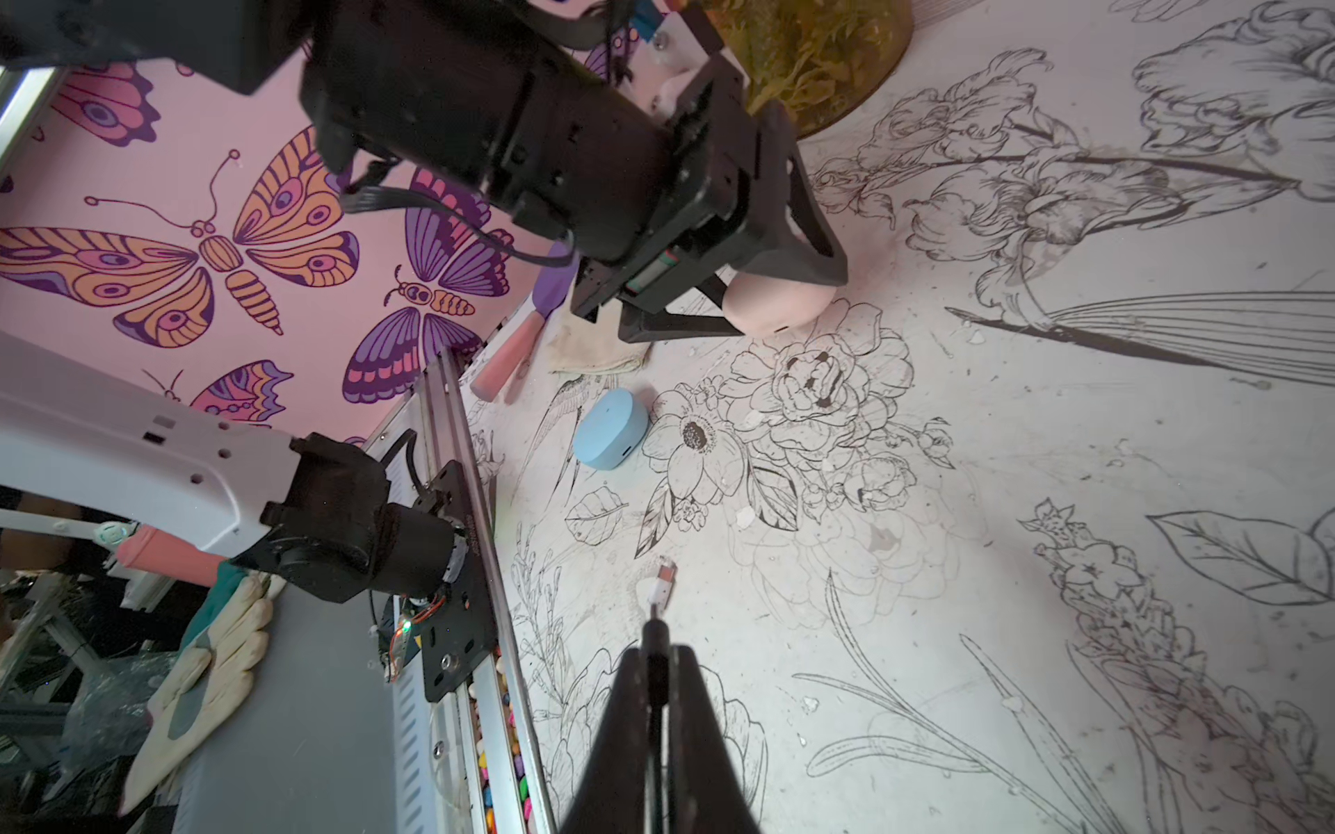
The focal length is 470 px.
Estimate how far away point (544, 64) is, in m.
0.146
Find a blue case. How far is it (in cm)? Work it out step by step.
Pixel: (609, 432)
Edges: (583, 463), (636, 399)
Span in pixels = √((636 − 583)² + (463 − 399)²) = 83 px
Physical span ≈ 5.6 cm
Depth = focal length × physical span ÷ span in pixels = 470 × 5.6 ÷ 83 = 31.7 cm
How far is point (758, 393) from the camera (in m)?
0.295
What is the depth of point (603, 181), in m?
0.163
